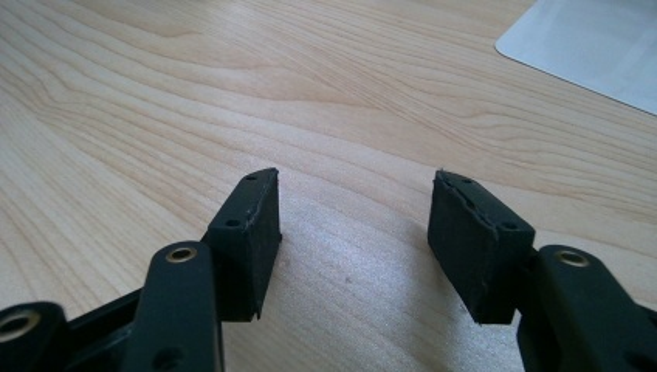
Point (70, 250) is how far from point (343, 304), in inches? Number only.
3.4

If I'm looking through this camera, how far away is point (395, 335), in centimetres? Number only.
9.1

